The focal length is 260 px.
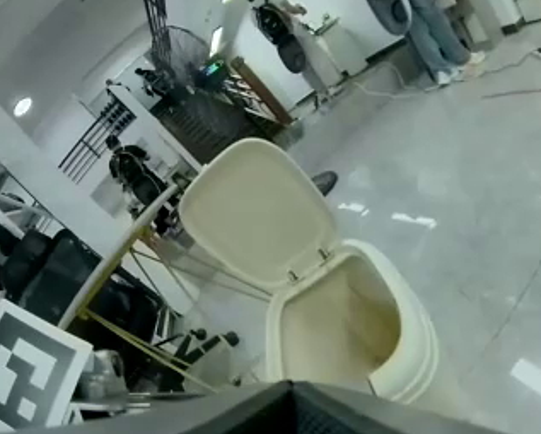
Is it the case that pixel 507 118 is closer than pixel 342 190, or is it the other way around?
pixel 507 118

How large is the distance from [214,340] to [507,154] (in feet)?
5.00

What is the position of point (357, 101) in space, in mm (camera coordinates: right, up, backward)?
(788, 1098, -2263)

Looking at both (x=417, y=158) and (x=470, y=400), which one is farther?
(x=417, y=158)

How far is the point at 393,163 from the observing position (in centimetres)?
134.9

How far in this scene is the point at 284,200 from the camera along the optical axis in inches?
14.54

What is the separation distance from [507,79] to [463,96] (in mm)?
300

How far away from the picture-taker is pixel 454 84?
155.0cm

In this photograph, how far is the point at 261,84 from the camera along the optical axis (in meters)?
3.79

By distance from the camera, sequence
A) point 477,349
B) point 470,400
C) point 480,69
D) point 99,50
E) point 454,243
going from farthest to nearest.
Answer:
1. point 99,50
2. point 480,69
3. point 454,243
4. point 477,349
5. point 470,400

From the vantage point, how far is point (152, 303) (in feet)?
3.33

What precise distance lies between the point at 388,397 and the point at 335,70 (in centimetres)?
409.7

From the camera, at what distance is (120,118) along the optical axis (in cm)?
655.0

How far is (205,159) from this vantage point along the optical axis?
12.414 ft

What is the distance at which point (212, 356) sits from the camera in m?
1.11

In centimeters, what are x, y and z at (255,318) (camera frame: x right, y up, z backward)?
(-8.2, -49.6, -119.7)

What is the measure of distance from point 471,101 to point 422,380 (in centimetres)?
169.4

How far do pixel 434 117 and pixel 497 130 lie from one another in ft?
1.89

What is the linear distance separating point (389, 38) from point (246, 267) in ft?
12.00

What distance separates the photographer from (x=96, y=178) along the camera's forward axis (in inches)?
240.05

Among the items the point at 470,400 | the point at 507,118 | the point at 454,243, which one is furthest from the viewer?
the point at 507,118

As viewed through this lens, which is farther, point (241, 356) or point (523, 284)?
point (241, 356)

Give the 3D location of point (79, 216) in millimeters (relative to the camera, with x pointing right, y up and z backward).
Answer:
(-1427, 43, -1727)
